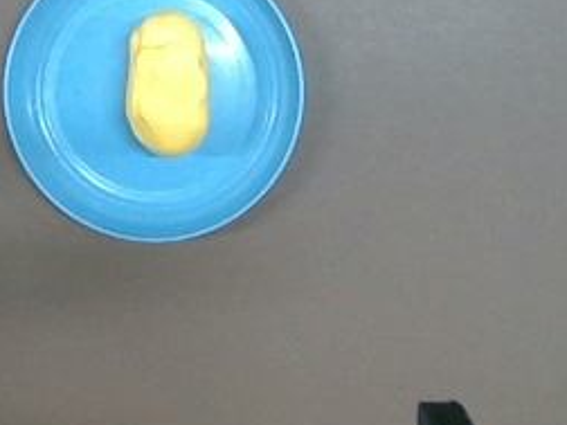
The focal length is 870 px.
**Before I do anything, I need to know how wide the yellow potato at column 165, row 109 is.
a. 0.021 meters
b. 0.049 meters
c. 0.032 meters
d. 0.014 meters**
b

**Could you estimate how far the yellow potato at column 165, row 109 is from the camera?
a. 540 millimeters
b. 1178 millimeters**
a

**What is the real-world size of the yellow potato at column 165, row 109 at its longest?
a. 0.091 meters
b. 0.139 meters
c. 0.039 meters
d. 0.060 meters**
a

